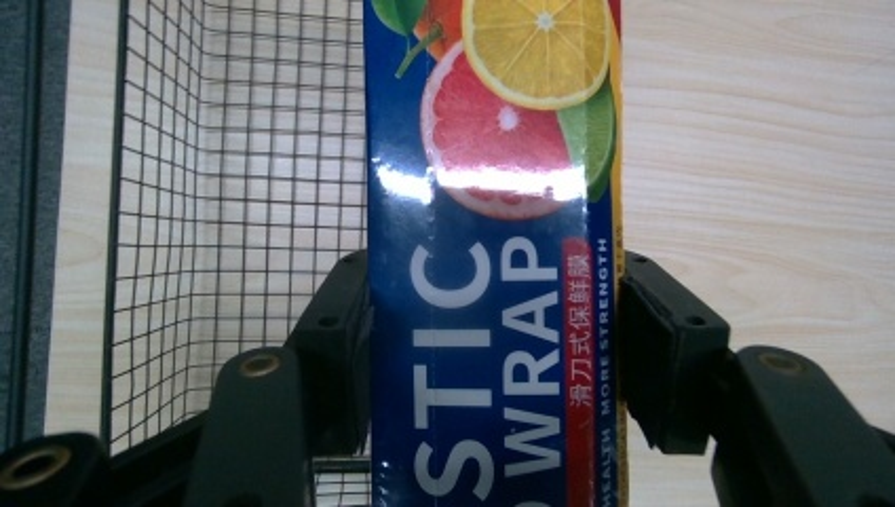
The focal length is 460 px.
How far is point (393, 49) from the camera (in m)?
0.08
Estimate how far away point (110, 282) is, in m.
0.17
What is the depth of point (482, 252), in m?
0.08
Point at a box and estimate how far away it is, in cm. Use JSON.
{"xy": [494, 70], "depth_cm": 8.4}
